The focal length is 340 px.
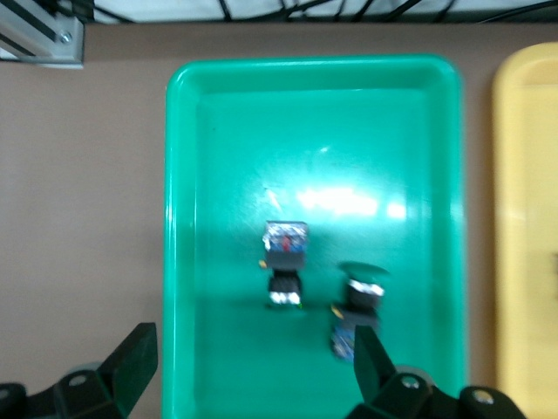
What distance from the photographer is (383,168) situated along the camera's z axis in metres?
0.30

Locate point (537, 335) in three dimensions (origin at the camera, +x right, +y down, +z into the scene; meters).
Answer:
(0.224, 0.109, 0.292)

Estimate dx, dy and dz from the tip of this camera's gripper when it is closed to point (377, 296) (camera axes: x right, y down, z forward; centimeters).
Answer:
(9.0, 1.0, 11.3)

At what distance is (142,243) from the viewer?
318 millimetres

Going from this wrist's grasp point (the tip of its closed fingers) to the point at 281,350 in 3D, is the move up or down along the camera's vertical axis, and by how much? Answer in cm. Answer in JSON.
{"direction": "down", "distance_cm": 6.7}

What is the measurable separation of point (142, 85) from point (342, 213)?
22.6cm

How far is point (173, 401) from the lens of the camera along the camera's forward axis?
0.29m

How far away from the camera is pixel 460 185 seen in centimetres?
27.8

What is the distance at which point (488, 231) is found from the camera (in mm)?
295

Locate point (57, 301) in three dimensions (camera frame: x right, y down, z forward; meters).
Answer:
(-0.215, 0.087, 0.320)

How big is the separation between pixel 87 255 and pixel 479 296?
0.36 meters

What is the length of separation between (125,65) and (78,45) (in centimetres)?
4.8

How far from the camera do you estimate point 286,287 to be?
11.12 inches

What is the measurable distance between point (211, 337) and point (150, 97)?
0.768 feet

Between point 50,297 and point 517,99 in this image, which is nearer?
point 517,99

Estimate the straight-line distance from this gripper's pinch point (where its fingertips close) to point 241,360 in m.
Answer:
0.17

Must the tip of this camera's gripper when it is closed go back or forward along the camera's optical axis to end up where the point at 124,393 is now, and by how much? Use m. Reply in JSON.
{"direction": "back", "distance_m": 0.046}

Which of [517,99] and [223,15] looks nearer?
[517,99]

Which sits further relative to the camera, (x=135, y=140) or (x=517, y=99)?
(x=135, y=140)

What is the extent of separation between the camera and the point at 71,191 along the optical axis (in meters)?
0.32

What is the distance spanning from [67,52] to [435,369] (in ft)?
1.46

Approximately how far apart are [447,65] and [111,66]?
0.31m

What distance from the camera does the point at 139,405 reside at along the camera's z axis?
12.31 inches

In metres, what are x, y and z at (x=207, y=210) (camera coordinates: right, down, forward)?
(-0.069, 0.000, 0.315)

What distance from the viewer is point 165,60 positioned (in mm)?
323
